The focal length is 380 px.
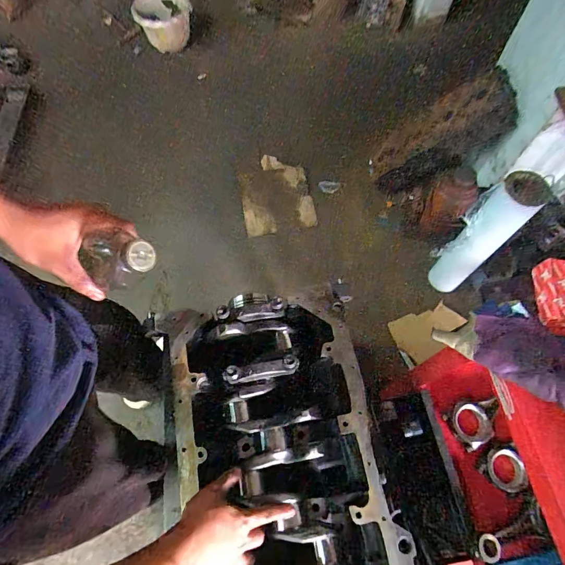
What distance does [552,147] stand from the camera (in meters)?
1.102

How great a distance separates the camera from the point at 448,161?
137.5 centimetres

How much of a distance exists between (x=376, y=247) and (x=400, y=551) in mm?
1083

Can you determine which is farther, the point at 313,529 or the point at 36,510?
the point at 313,529

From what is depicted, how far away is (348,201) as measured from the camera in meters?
1.523

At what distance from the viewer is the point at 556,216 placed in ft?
4.299

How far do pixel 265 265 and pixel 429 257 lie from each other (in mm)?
617

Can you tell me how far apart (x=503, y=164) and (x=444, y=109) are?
0.267m

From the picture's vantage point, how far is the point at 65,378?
397 mm

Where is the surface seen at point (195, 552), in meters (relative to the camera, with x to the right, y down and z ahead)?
(-0.096, 0.296, 0.415)

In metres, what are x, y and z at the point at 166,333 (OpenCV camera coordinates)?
(-0.188, 0.083, 0.614)

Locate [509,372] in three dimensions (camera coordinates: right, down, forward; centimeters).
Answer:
(28.8, 11.4, 48.0)

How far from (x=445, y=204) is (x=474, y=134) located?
0.262 metres

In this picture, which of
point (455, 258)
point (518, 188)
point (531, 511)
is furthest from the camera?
point (455, 258)

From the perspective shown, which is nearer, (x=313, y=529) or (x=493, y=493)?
(x=313, y=529)

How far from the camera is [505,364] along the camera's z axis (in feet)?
1.578

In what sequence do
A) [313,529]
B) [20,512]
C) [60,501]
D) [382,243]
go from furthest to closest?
[382,243]
[313,529]
[60,501]
[20,512]

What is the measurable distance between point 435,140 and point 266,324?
3.574 ft

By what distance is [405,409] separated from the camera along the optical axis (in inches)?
31.42

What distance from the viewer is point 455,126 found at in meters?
1.275

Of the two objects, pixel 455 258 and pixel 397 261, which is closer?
pixel 455 258

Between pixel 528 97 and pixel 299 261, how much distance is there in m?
0.889

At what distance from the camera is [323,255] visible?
1.510m
